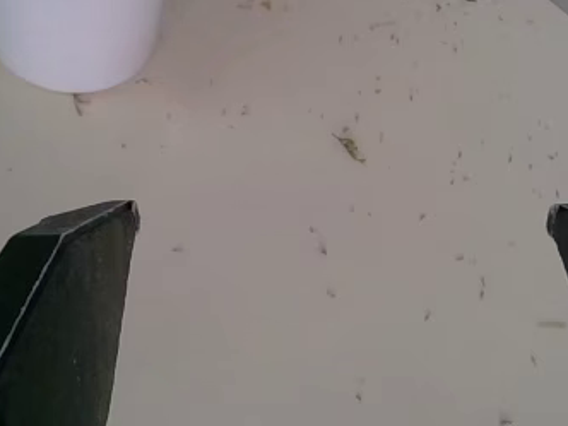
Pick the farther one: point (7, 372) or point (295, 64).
point (295, 64)
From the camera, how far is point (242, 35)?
34 cm
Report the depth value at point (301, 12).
36 cm
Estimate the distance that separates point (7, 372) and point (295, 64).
30 cm
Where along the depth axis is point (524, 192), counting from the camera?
35 cm
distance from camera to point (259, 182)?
31 cm
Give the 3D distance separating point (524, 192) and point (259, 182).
14 cm
